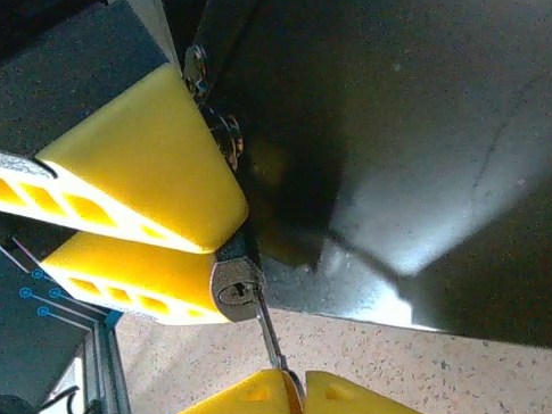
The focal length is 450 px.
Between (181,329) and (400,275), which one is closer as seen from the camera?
(400,275)

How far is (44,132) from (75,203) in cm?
1.6

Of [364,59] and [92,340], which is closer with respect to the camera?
[364,59]

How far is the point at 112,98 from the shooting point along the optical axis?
0.094m

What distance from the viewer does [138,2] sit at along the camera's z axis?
159 millimetres

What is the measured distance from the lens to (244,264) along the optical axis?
0.098m

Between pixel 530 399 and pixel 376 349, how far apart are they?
3.98 inches

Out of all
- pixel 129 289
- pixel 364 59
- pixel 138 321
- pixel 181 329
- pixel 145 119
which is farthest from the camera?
pixel 138 321

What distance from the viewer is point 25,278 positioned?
28.80 inches

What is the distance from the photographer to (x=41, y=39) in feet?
0.395

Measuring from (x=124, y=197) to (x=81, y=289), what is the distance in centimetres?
6.5

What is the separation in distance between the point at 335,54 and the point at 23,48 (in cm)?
9.1

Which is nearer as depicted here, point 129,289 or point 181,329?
point 129,289

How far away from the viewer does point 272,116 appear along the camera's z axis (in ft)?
0.326

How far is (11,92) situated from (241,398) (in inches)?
3.16

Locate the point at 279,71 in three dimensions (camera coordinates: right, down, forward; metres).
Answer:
(0.001, -0.027, 0.089)

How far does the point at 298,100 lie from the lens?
0.089m

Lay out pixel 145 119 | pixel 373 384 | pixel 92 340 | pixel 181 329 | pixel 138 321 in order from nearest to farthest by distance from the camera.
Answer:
1. pixel 145 119
2. pixel 373 384
3. pixel 181 329
4. pixel 138 321
5. pixel 92 340

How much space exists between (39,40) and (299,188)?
80 mm

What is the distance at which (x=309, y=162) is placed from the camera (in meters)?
0.098

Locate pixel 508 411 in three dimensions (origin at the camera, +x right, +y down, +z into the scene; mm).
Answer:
(111, 97, 202)

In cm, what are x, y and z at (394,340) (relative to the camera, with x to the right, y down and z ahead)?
(7.5, 8.5, 27.5)

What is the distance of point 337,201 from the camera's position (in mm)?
98
